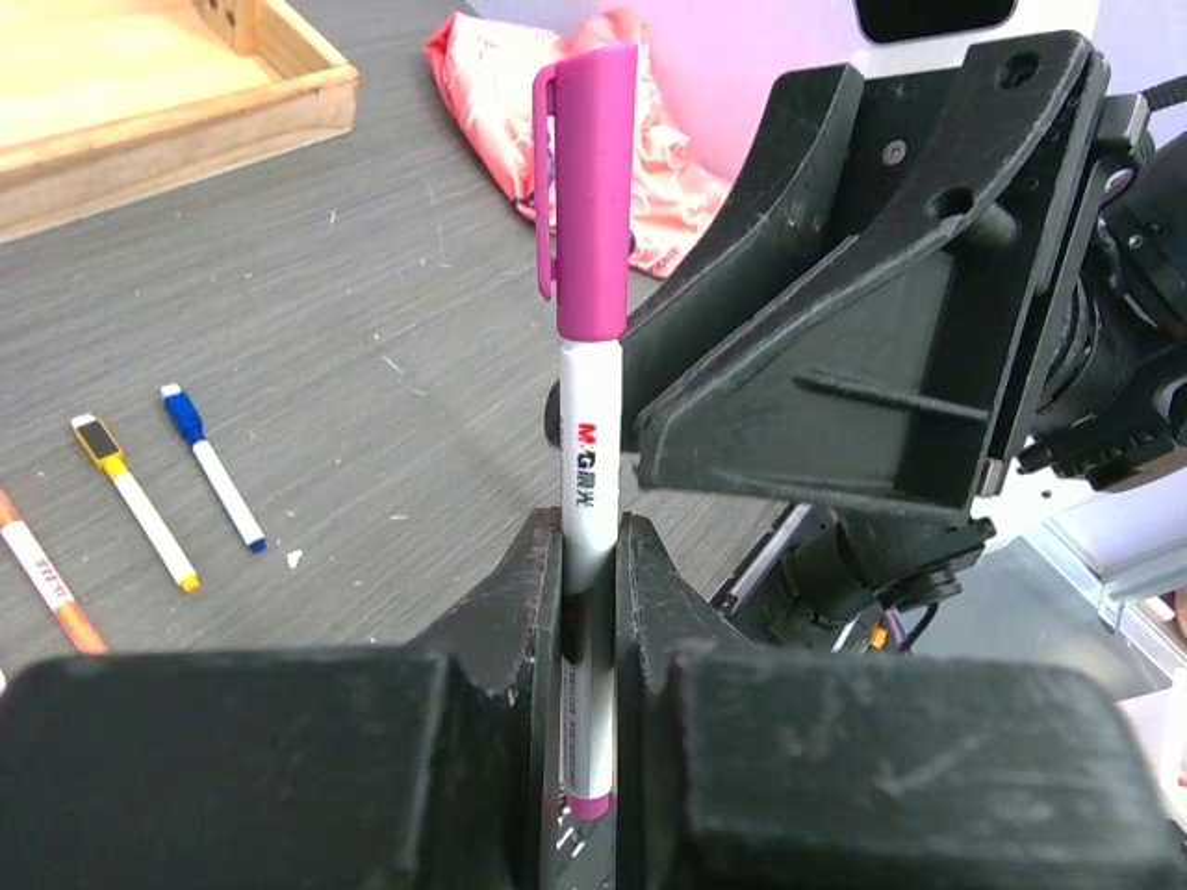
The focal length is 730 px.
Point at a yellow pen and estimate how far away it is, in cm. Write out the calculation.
Position in the image: (93, 434)
Opposite edges: (80, 416), (196, 589)
Span in pixels = √((196 − 80)² + (589 − 416)²) = 208 px
Real span ≈ 11.3 cm
Distance from the camera = focal length × real span ÷ span in pixels = 730 × 11.3 ÷ 208 = 39.7 cm
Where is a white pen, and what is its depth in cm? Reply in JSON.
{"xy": [178, 406], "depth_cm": 40.4}
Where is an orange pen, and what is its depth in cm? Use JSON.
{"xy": [26, 551], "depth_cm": 34.5}
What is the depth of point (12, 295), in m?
0.408
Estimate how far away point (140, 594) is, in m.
0.360
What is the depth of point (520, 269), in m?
0.595
